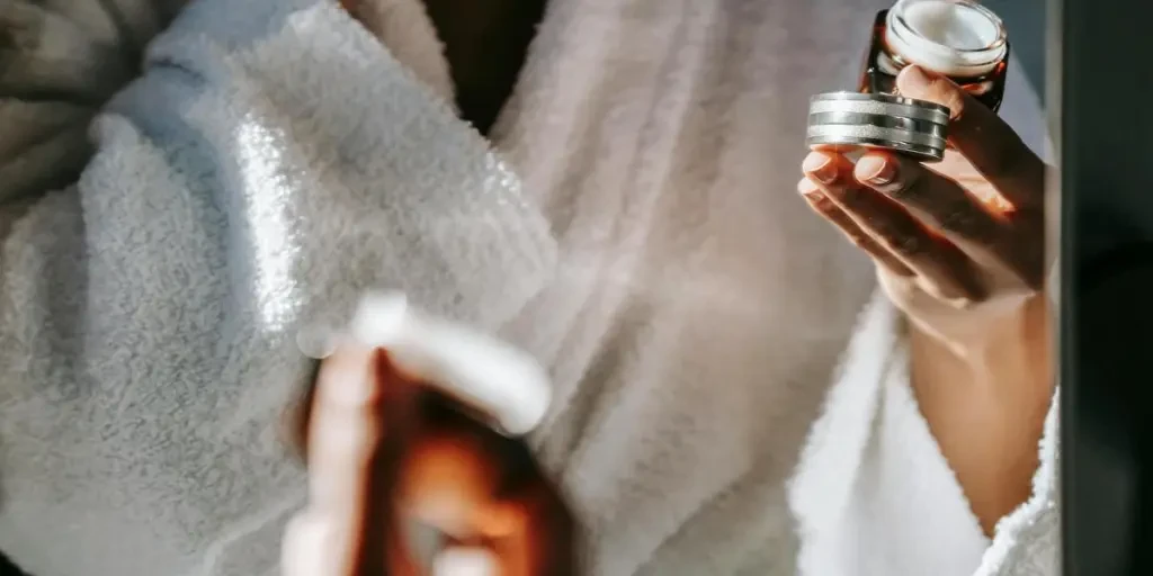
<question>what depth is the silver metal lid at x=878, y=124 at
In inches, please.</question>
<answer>19.6 inches.</answer>
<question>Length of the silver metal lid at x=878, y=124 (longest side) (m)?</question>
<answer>That's around 0.055 metres.</answer>
